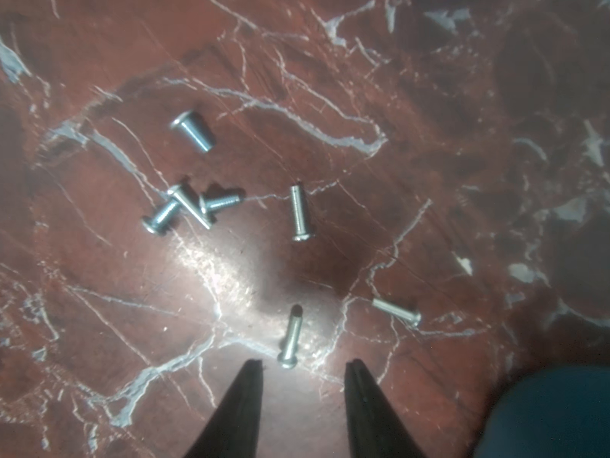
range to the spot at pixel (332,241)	116 millimeters
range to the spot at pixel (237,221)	114 millimeters
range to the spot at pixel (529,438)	106 millimeters
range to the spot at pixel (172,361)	129 millimeters
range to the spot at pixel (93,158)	109 millimeters
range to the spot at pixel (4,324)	125 millimeters
